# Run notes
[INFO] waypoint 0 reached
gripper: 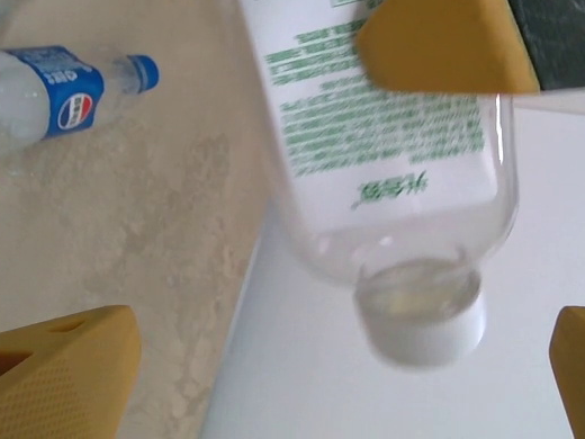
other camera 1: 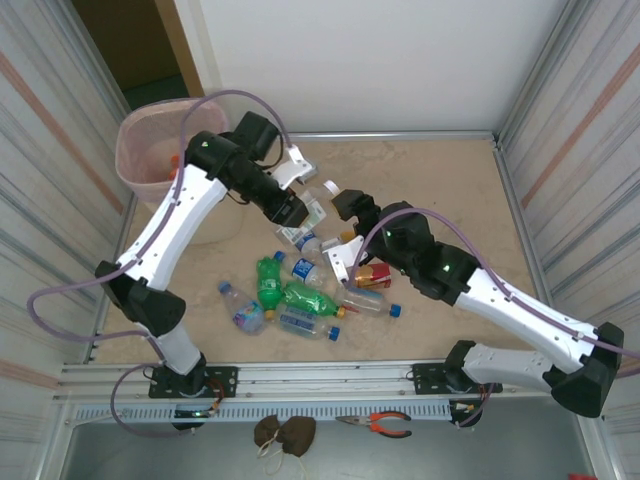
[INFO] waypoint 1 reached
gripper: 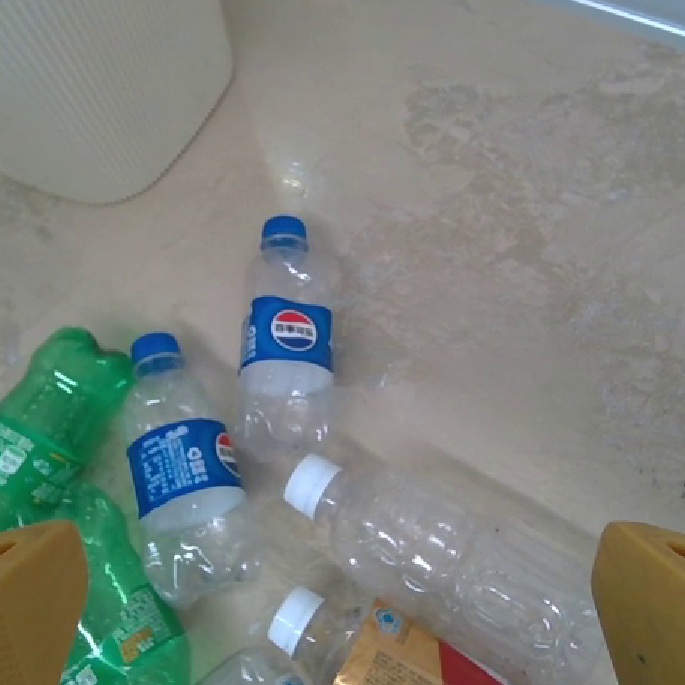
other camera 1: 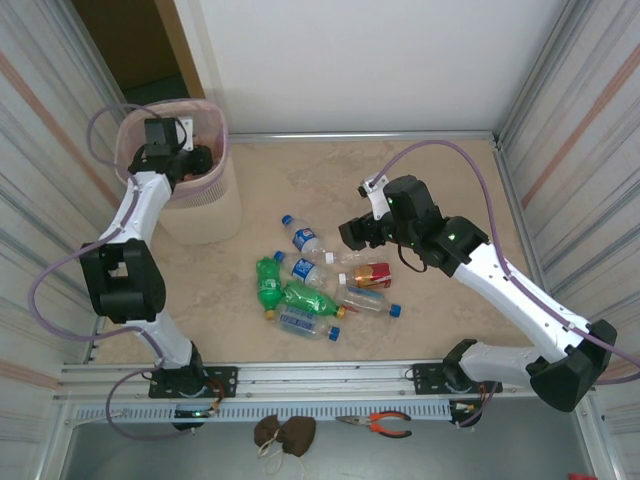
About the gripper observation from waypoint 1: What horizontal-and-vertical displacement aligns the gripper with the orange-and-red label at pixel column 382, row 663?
0.02 m right / 0.17 m down
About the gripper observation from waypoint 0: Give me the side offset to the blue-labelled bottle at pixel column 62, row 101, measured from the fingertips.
0.18 m left
